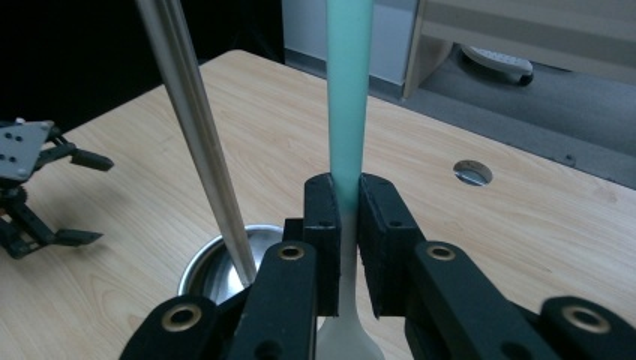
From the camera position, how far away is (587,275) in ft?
1.08

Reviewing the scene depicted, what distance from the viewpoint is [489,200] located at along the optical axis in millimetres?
400

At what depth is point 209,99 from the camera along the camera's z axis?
1.884ft

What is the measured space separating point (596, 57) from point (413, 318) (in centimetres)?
147.7

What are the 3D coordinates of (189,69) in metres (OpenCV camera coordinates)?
(-0.064, -0.055, 0.162)

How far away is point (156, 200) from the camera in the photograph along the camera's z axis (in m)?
0.41

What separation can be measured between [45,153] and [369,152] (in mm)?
382

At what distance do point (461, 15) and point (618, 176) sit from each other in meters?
0.88

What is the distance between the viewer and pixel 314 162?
0.46 meters

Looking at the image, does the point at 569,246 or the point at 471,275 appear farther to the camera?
the point at 569,246

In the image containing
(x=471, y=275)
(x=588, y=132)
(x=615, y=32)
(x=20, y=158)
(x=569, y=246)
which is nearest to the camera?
(x=471, y=275)

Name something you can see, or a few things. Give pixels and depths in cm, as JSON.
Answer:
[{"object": "pole", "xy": [195, 126], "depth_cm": 18.0}, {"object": "teal handle", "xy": [348, 90], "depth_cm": 8.1}]

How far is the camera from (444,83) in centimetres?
175.8

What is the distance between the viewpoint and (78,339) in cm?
29.7

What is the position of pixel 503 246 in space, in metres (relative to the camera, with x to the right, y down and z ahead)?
(0.203, 0.073, 0.354)

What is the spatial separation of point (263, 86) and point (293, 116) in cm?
11.3

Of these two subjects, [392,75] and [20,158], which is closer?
[20,158]

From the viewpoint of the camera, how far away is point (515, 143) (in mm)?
1408
